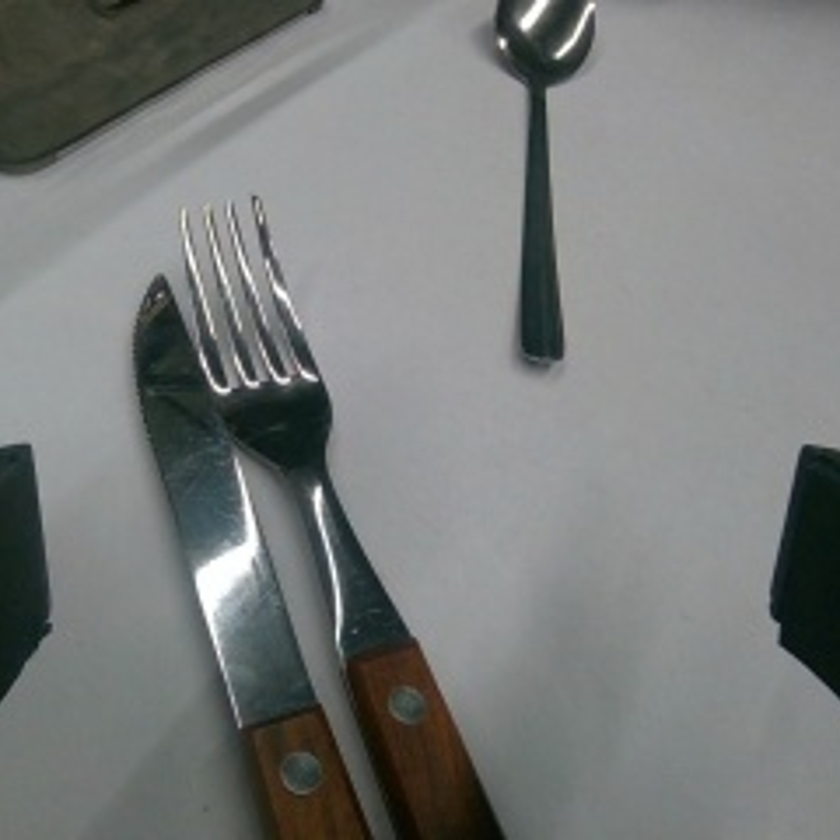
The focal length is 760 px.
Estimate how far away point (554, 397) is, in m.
0.174
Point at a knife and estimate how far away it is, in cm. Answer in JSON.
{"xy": [306, 792], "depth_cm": 10.8}
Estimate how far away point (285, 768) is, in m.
0.111
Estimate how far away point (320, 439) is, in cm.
15.7
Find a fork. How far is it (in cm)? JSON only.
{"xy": [271, 393], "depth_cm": 16.3}
